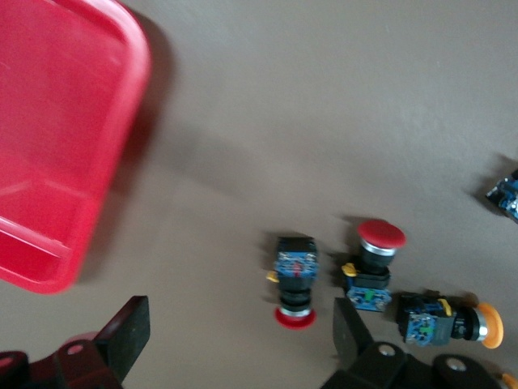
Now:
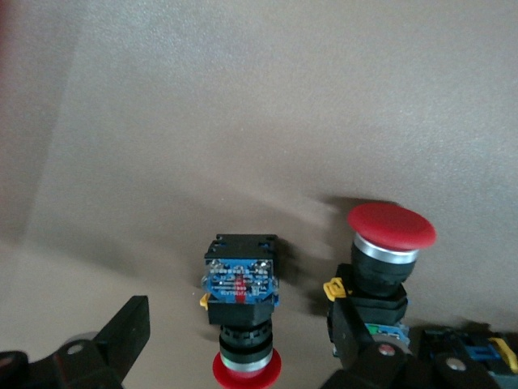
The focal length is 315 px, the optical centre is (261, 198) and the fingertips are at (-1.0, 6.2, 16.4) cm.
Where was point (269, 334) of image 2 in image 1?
[309, 295]
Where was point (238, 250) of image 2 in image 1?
[295, 247]
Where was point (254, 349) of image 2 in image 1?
[301, 304]
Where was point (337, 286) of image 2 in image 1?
[350, 267]
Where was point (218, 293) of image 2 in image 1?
[283, 271]
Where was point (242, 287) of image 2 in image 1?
[297, 267]
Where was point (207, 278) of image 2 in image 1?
[277, 262]
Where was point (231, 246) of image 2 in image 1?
[291, 245]
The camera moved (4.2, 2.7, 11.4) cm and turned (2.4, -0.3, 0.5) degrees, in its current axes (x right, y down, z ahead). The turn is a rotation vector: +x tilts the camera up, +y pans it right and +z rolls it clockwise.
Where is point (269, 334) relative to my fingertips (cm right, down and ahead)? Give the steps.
Match in image 1: (309, 295)
Lens distortion: small
Without the rotation = (309, 295) rotated by (-2.4, 0.3, -0.5) degrees = (312, 309)
Disparity in x = 312 - 269 = 43 px
Pixels from centre = 312 - 261 = 51 px
Depth = (focal length * move right - pixels from centre * move ahead) / disparity = (315 * 4.2 - 51 * 11.4) / 43 = (1323 - 581.4) / 43 = 741.6 / 43 = 17.2 cm
Right of the camera = (x - centre x) * depth / focal length = (269 - 261) * 17.2 / 315 = 0.4 cm
Down from the camera = (y - centre y) * depth / focal length = (334 - 198) * 17.2 / 315 = 7.4 cm
Offset = (right, down, depth) - fingertips = (0.4, 7.4, 17.2) - (-1.0, 6.2, 16.4) = (1.4, 1.2, 0.8) cm
Would closing now pinch that exact spot? maybe
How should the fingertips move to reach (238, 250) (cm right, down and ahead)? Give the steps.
Match in image 1: (295, 247)
Lens distortion: small
Without the rotation = (295, 247) rotated by (-2.4, 0.3, -0.5) degrees = (297, 260)
Disparity in x = 297 - 238 = 59 px
Pixels from centre = 297 - 261 = 36 px
Depth = (focal length * move right - pixels from centre * move ahead) / disparity = (315 * 4.2 - 36 * 11.4) / 59 = (1323 - 410.4) / 59 = 912.6 / 59 = 15.5 cm
Right of the camera = (x - centre x) * depth / focal length = (238 - 261) * 15.5 / 315 = -1.1 cm
Down from the camera = (y - centre y) * depth / focal length = (250 - 198) * 15.5 / 315 = 2.6 cm
Offset = (right, down, depth) - fingertips = (-1.1, 2.6, 15.5) - (-1.0, 6.2, 16.4) = (-0.1, -3.6, -0.9) cm
Would closing now pinch that exact spot? no
